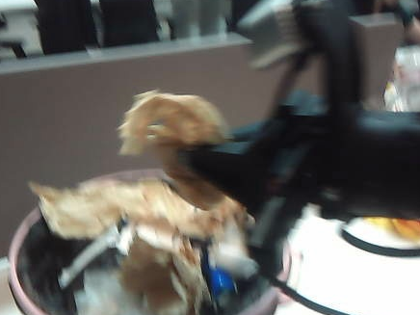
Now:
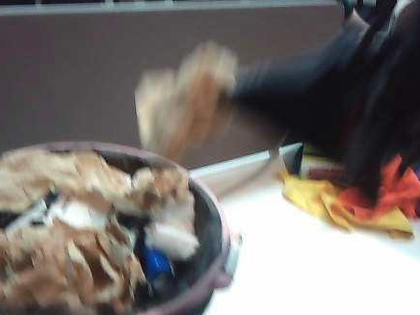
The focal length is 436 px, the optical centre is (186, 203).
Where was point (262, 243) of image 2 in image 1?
[325, 260]
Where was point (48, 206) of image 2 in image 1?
[120, 231]
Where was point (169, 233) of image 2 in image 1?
[230, 254]
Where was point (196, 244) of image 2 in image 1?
[257, 263]
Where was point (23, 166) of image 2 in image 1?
[97, 196]
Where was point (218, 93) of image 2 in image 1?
moved
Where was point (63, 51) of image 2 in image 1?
[127, 86]
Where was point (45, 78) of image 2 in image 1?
[112, 112]
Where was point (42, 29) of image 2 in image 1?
[109, 68]
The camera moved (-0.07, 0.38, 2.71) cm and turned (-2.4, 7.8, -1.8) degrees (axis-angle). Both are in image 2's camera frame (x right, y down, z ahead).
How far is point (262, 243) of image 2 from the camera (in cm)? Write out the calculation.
Match in image 1: (325, 260)
Lens distortion: small
Without the rotation = (325, 260) rotated by (2.4, -7.8, 1.8) degrees = (260, 243)
Shift in x = 260 − 262 = -2 px, too small to triangulate
Depth ≈ 78.8 cm
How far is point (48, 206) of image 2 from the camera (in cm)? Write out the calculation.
Match in image 1: (120, 231)
Lens distortion: small
Without the rotation = (120, 231) rotated by (2.4, -7.8, 1.8) degrees = (57, 210)
Shift in x = 57 − 48 = 9 px, too small to triangulate
Depth ≈ 38.3 cm
